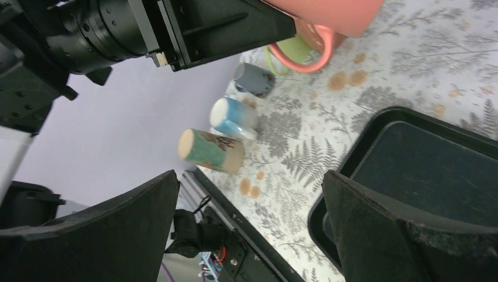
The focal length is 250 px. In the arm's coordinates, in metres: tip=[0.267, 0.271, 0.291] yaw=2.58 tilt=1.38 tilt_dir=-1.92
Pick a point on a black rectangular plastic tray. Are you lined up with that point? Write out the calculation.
Black rectangular plastic tray: pixel (422, 161)
Where the gripper would land, going straight down: (418, 216)
Error right in the picture ≈ 0.022 m
Error up in the picture ≈ 0.069 m
Picture right, in the arm's axes = (cos(yaw), sin(yaw)) = (cos(2.58), sin(2.58)) = (-0.846, 0.533)
Picture up, in the arm's axes = (-sin(yaw), cos(yaw)) = (-0.533, -0.846)
Move = error right · picture right + error up · picture up = 0.022 · (-0.846, 0.533) + 0.069 · (-0.533, -0.846) = (-0.055, -0.047) m
New position = tip + move = (0.267, 0.271) + (-0.055, -0.047) = (0.212, 0.224) m
Length of the move = √((-0.055)² + (-0.047)²) = 0.072 m
Lined up (within 0.02 m)? 0.072 ≥ 0.02, so no
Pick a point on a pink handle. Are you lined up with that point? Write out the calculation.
Pink handle: pixel (326, 32)
Where the gripper would land, going straight down: (418, 216)
Error right in the picture ≈ 0.046 m (as if seen from straight overhead; perspective puts the point's pixel left of the landing spot)
Error up in the picture ≈ 0.098 m
Picture right, in the arm's axes = (cos(yaw), sin(yaw)) = (cos(2.58), sin(2.58)) = (-0.846, 0.533)
Picture up, in the arm's axes = (-sin(yaw), cos(yaw)) = (-0.533, -0.846)
Move = error right · picture right + error up · picture up = 0.046 · (-0.846, 0.533) + 0.098 · (-0.533, -0.846) = (-0.091, -0.058) m
New position = tip + move = (0.267, 0.271) + (-0.091, -0.058) = (0.176, 0.213) m
Length of the move = √((-0.091)² + (-0.058)²) = 0.108 m
Lined up (within 0.02 m)? 0.108 ≥ 0.02, so no
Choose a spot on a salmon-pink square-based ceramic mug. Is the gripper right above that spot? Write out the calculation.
Salmon-pink square-based ceramic mug: pixel (343, 17)
Where the gripper would land, going straight down: (418, 216)
Error right in the picture ≈ 0.062 m (as if seen from straight overhead; perspective puts the point's pixel left of the landing spot)
Error up in the picture ≈ 0.092 m
Picture right, in the arm's axes = (cos(yaw), sin(yaw)) = (cos(2.58), sin(2.58)) = (-0.846, 0.533)
Picture up, in the arm's axes = (-sin(yaw), cos(yaw)) = (-0.533, -0.846)
Move = error right · picture right + error up · picture up = 0.062 · (-0.846, 0.533) + 0.092 · (-0.533, -0.846) = (-0.101, -0.045) m
New position = tip + move = (0.267, 0.271) + (-0.101, -0.045) = (0.166, 0.226) m
Length of the move = √((-0.101)² + (-0.045)²) = 0.111 m
Lined up (within 0.02 m)? 0.111 ≥ 0.02, so no
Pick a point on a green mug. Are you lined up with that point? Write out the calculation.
Green mug: pixel (213, 151)
Where the gripper would land, going straight down: (418, 216)
Error right in the picture ≈ -0.351 m
Error up in the picture ≈ 0.175 m
Picture right, in the arm's axes = (cos(yaw), sin(yaw)) = (cos(2.58), sin(2.58)) = (-0.846, 0.533)
Picture up, in the arm's axes = (-sin(yaw), cos(yaw)) = (-0.533, -0.846)
Move = error right · picture right + error up · picture up = -0.351 · (-0.846, 0.533) + 0.175 · (-0.533, -0.846) = (0.204, -0.335) m
New position = tip + move = (0.267, 0.271) + (0.204, -0.335) = (0.471, -0.064) m
Length of the move = √(0.204² + (-0.335)²) = 0.392 m
Lined up (within 0.02 m)? 0.392 ≥ 0.02, so no
